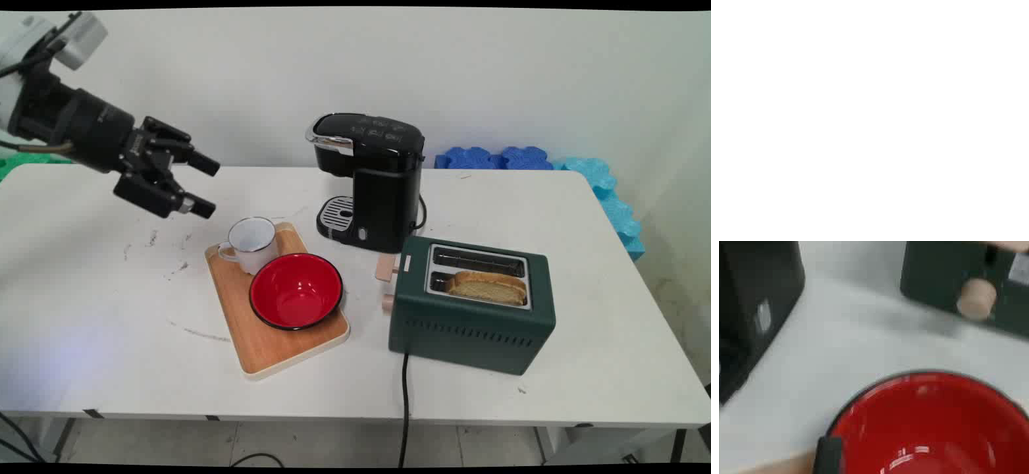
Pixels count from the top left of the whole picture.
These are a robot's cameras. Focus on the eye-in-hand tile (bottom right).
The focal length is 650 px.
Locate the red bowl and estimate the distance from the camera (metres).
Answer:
(945, 465), 0.474 metres

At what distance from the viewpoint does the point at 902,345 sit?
0.543 metres

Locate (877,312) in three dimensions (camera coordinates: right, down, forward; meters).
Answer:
(0.003, -0.039, 0.558)

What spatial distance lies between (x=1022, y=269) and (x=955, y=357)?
0.099m

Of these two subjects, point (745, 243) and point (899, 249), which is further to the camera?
point (899, 249)

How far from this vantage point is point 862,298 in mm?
564

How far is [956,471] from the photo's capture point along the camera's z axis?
47.1cm

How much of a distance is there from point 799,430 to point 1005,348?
0.186 metres

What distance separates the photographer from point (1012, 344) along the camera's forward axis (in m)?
0.549

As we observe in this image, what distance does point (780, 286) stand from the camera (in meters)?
0.510

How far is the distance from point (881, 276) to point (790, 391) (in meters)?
0.138

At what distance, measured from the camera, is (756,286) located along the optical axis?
0.467 metres

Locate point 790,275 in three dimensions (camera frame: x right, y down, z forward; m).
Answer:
(-0.067, -0.066, 0.521)

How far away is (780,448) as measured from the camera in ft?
1.610

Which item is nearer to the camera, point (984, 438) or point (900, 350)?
point (984, 438)

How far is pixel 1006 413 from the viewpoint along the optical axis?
0.452 meters

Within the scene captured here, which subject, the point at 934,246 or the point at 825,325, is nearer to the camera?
the point at 934,246

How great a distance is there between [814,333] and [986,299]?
0.145 meters
